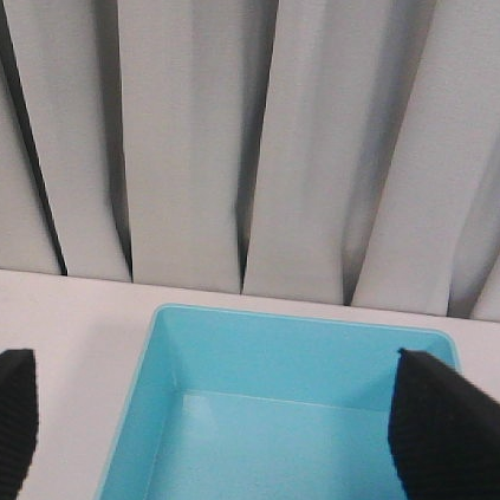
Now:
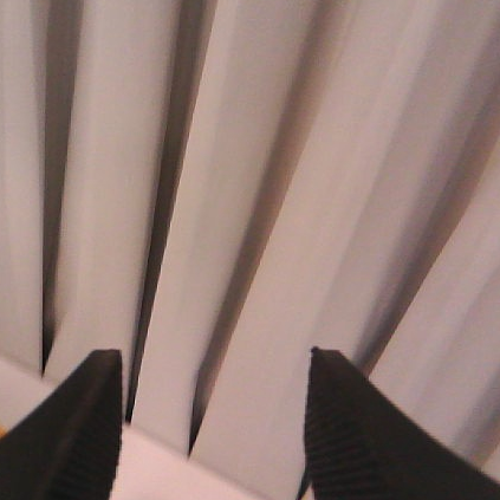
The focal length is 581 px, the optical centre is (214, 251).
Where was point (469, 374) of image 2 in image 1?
[351, 97]
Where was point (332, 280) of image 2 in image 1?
[191, 41]
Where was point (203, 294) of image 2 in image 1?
[78, 113]
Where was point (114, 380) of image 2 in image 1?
on the gripper
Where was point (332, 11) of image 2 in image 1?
out of view
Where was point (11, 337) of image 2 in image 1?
out of view
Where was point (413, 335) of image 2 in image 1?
[285, 72]
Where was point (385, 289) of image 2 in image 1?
[250, 38]
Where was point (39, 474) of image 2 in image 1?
on the gripper
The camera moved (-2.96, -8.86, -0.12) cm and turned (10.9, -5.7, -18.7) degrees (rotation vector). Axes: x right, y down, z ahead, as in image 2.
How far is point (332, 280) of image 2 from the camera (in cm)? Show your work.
Same point in image 1: (191, 41)
Lens distortion: small
Corrected for the turn = (191, 41) rotated by (-10.9, 5.7, 18.7) degrees = (296, 169)
Shift in y = 169 - 280 = -111 px
Pixels from centre = 169 - 251 = -82 px
Depth = (focal length × move down - pixels from centre × move ahead) / shift = (581 × (-8.86) - (-82) × (-0.12)) / (-111) = (-5147.66 - 9.84) / (-111) = -5157.5 / (-111) = 46.5 cm
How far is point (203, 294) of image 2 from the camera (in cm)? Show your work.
Same point in image 1: (78, 113)
Lens distortion: small
Corrected for the turn = (78, 113) rotated by (-10.9, 5.7, 18.7) degrees = (172, 200)
Shift in y = 200 - 294 = -94 px
Pixels from centre = 200 - 251 = -51 px
Depth = (focal length × move down - pixels from centre × move ahead) / shift = (581 × (-8.86) - (-51) × (-0.12)) / (-94) = (-5147.66 - 6.12) / (-94) = -5153.78 / (-94) = 54.8 cm
